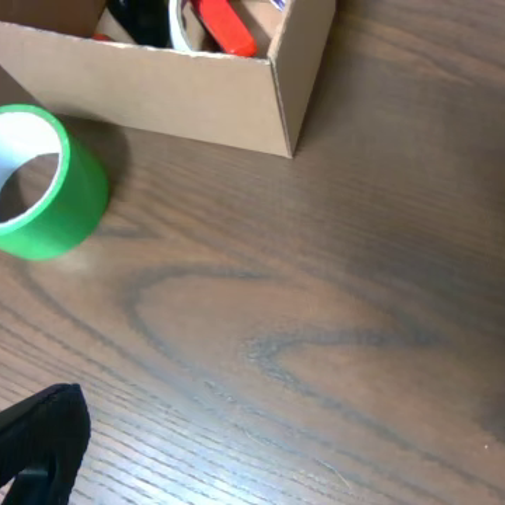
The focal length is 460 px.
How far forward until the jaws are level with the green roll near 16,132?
Around 0.23m.
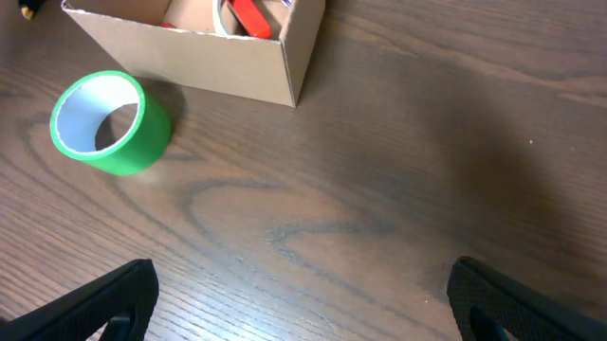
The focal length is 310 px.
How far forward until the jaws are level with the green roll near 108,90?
Around 0.23m.
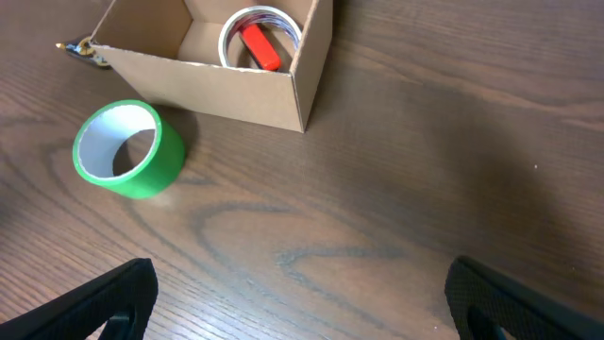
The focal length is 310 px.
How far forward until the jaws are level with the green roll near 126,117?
Around 0.24m.
